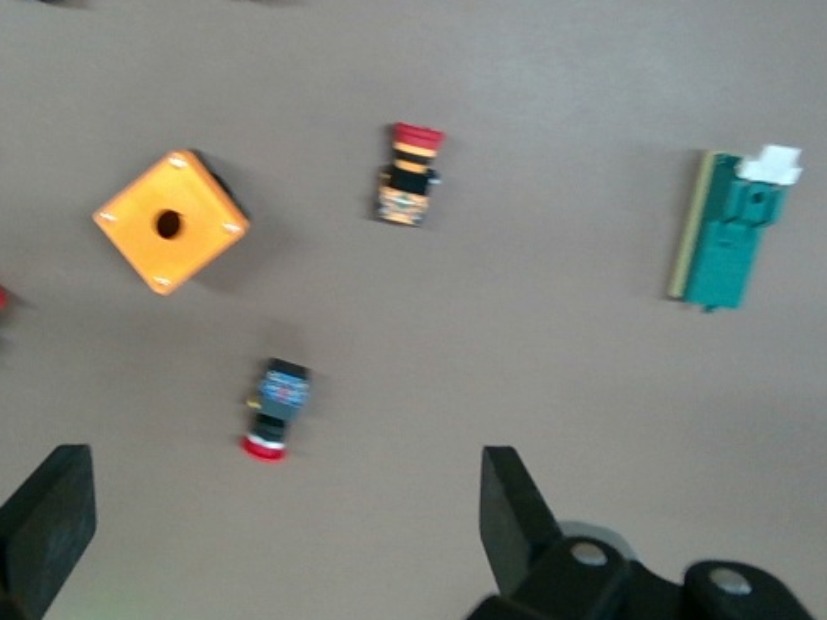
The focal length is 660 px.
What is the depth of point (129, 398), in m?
0.555
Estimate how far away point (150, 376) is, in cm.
55.2
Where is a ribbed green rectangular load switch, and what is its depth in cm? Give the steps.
Pixel: (739, 192)
Opposite edges: (698, 304), (754, 158)
Apparent size = √((754 − 698)² + (304 − 158)²) = 156 px
Actual size ≈ 11.9 cm
Distance from the camera = focal length × actual size ÷ apparent size = 660 × 11.9 ÷ 156 = 50.3 cm
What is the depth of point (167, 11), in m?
0.495
